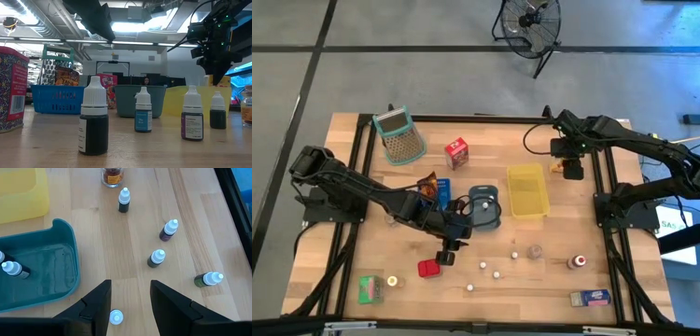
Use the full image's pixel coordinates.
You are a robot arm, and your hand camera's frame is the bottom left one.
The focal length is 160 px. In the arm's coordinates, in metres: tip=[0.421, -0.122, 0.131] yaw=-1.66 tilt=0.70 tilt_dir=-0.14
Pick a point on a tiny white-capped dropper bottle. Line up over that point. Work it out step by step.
Tiny white-capped dropper bottle: at (116, 316)
Spot straight below the gripper: (119, 302)
Error right in the picture ≈ -0.006 m
Error up in the picture ≈ -0.019 m
Picture right, in the arm's axes = (cos(yaw), sin(yaw)) = (cos(-1.66), sin(-1.66)) = (-0.089, -0.996)
Picture up, in the arm's axes = (-sin(yaw), cos(yaw)) = (0.996, -0.089)
Move = error right · picture right + error up · picture up = -0.006 · (-0.089, -0.996) + (-0.019) · (0.996, -0.089) = (-0.018, 0.008) m
Goal = tip + move = (0.421, -0.122) + (-0.018, 0.008) = (0.403, -0.114) m
Length of the move = √((-0.018)² + 0.008²) = 0.01970 m
Lined up to begin with (within 0.02 m)? 0.01970 < 0.02, so yes
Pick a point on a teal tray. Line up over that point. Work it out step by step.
Teal tray: at (62, 275)
Spot straight below the gripper: (119, 302)
Error right in the picture ≈ -0.086 m
Error up in the picture ≈ 0.041 m
Picture right, in the arm's axes = (cos(yaw), sin(yaw)) = (cos(-1.66), sin(-1.66)) = (-0.089, -0.996)
Picture up, in the arm's axes = (-sin(yaw), cos(yaw)) = (0.996, -0.089)
Move = error right · picture right + error up · picture up = -0.086 · (-0.089, -0.996) + 0.041 · (0.996, -0.089) = (0.048, 0.082) m
Goal = tip + move = (0.421, -0.122) + (0.048, 0.082) = (0.469, -0.040) m
Length of the move = √(0.048² + 0.082²) = 0.095 m
Lined up to begin with (within 0.02 m)? 0.095 ≥ 0.02, so no
